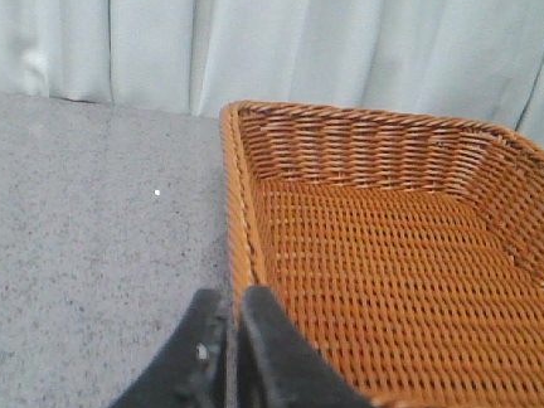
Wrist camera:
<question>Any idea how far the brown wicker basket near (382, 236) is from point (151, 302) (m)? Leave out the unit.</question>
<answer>0.171</answer>
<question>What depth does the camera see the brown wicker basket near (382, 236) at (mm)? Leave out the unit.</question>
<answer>432</answer>
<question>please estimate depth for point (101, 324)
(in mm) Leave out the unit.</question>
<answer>319</answer>
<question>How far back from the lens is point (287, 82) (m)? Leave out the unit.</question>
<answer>0.630</answer>
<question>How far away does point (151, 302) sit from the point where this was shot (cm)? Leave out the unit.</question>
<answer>34.3</answer>
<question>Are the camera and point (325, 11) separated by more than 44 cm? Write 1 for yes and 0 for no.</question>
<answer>1</answer>
